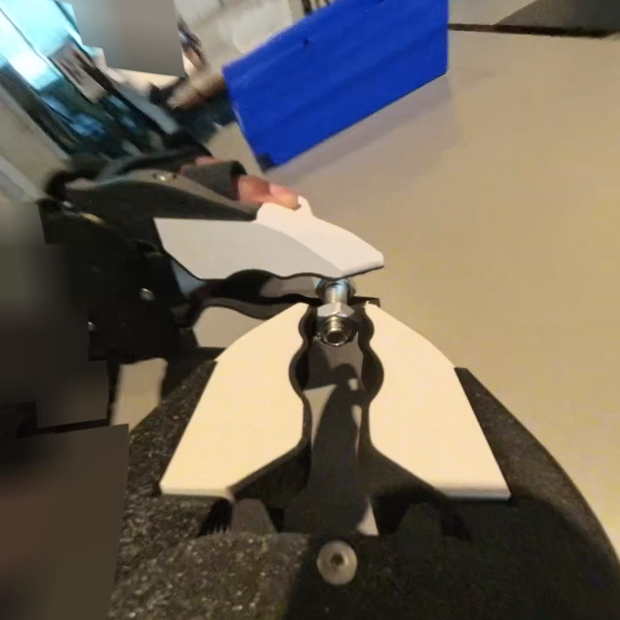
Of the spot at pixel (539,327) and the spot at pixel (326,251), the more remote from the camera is the spot at pixel (539,327).
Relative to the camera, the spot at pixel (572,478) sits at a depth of 126 mm.
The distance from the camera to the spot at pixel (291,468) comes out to 70 mm.
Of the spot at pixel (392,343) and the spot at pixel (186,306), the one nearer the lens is the spot at pixel (392,343).
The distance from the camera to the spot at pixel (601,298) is 170 mm.
